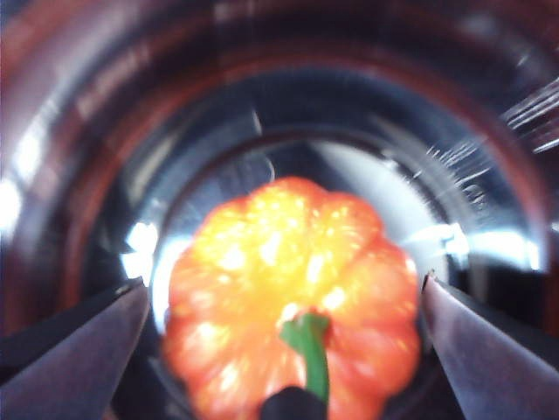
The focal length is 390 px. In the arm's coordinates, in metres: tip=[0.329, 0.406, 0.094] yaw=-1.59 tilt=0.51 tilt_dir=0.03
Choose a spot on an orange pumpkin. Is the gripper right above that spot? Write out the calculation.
Orange pumpkin: at (261, 262)
Going straight down, the gripper lands at: (286, 285)
Error right in the image ≈ -0.006 m
Error up in the image ≈ 0.007 m
Image right, in the arm's axes = (cos(yaw), sin(yaw)) = (cos(-1.59), sin(-1.59)) = (-0.019, -1.000)
Image up, in the arm's axes = (-sin(yaw), cos(yaw)) = (1.000, -0.019)
Move = error right * image right + error up * image up = -0.006 * (-0.019, -1.000) + 0.007 * (1.000, -0.019) = (0.007, 0.006) m
Goal = tip + move = (0.329, 0.406) + (0.007, 0.006) = (0.336, 0.412) m
Length of the move = sqrt(0.007^2 + 0.006^2) = 0.009 m
Lined up (within 0.02 m)? 0.009 < 0.02, so yes
